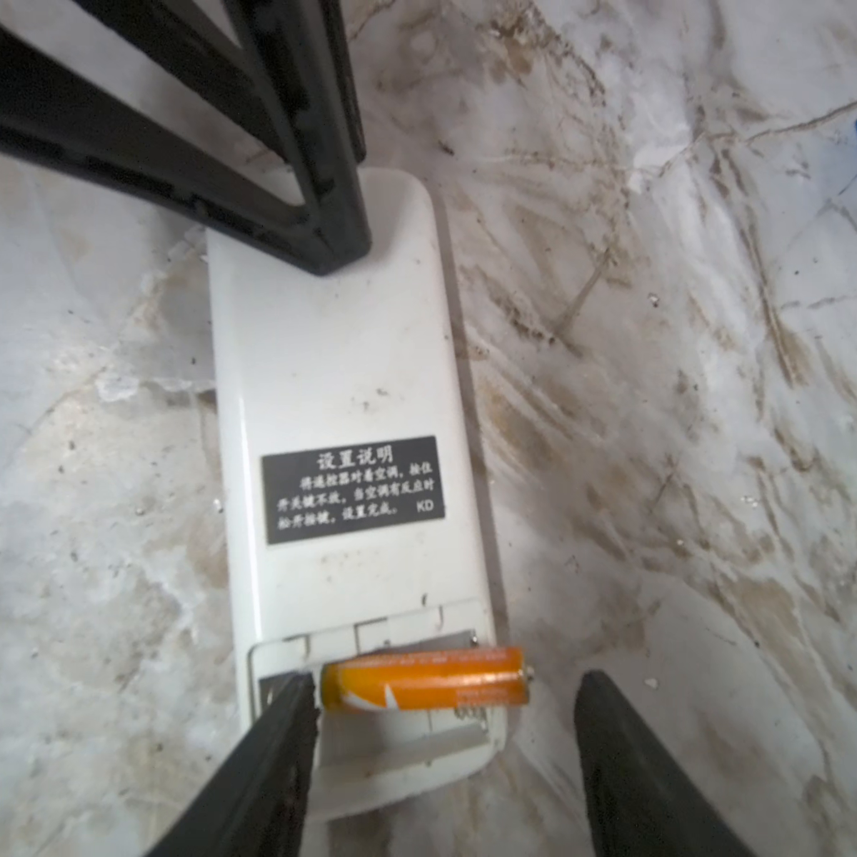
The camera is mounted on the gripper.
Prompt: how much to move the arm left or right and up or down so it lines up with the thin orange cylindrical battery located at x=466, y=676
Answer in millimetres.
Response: Right 5 mm and up 4 mm

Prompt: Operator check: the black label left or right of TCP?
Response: Left

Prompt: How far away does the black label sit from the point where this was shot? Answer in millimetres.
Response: About 101 mm

